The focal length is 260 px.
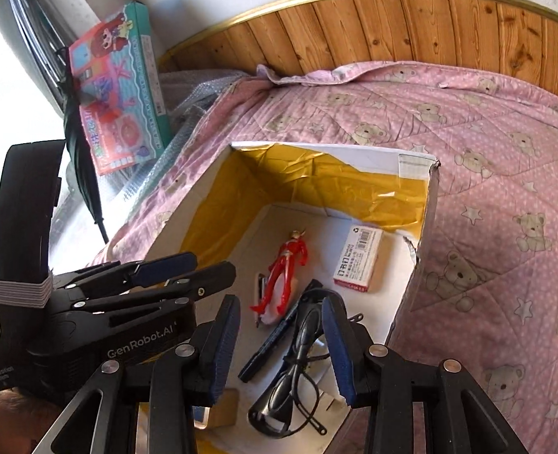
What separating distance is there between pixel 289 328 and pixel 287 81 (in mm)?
541

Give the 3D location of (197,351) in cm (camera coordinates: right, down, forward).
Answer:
(-2.8, 4.2, 7.6)

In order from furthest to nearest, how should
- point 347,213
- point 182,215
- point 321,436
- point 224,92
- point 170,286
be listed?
point 224,92, point 347,213, point 182,215, point 321,436, point 170,286

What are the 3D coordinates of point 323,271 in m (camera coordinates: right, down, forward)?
(0.050, 0.050, 0.282)

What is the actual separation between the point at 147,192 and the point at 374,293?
0.54 metres

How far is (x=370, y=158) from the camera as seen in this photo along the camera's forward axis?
0.20 meters

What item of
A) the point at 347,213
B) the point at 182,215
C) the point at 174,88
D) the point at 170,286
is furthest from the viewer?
the point at 174,88

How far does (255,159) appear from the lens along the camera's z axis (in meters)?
0.29

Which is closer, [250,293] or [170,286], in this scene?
[170,286]

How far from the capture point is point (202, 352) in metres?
0.08

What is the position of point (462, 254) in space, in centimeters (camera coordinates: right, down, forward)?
(19.9, 2.8, 22.5)

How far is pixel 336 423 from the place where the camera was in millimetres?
179

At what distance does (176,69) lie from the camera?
72.8cm

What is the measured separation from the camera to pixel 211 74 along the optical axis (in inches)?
23.36

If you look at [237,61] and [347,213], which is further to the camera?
[237,61]

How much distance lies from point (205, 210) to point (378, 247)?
196 millimetres

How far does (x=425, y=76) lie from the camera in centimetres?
37.8

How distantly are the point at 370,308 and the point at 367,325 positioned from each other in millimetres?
18

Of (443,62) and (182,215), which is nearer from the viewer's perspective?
(182,215)

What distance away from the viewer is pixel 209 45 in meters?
0.59

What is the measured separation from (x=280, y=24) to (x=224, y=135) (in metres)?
0.31

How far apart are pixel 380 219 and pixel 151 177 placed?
537mm

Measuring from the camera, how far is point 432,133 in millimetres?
327
